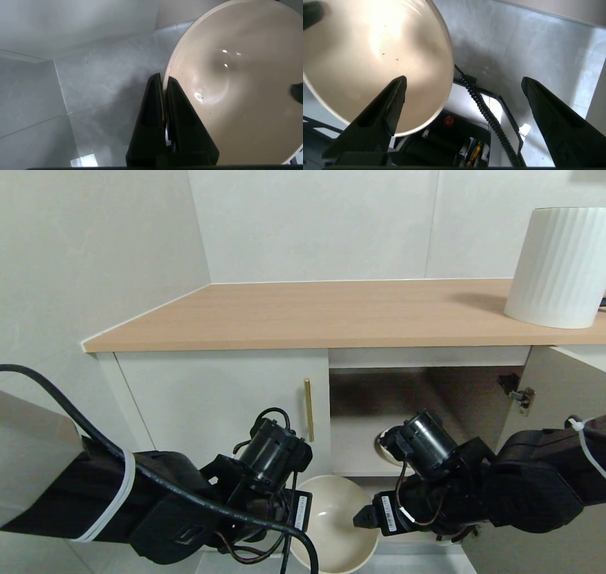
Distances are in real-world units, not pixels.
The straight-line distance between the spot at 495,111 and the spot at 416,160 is 26.1 cm.
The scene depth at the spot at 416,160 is 42.6 cm.
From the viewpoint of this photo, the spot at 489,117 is 44.7 cm away.
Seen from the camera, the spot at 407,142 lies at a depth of 46.1 cm.
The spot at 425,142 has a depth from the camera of 50.3 cm.
